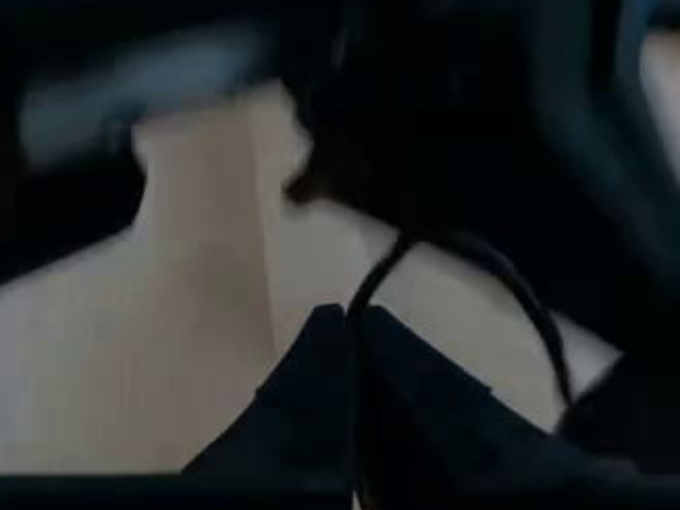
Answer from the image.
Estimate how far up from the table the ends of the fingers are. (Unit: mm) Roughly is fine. approx. 117 millimetres
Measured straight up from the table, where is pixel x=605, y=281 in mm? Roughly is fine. approx. 131 millimetres
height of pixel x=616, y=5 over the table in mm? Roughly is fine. approx. 163 millimetres
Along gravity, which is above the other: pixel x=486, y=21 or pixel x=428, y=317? pixel x=486, y=21
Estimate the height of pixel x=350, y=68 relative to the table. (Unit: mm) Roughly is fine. approx. 150 millimetres
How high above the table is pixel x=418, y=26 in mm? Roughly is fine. approx. 160 millimetres
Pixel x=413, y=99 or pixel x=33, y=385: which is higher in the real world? pixel x=413, y=99
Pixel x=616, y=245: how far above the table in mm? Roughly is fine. approx. 138 millimetres
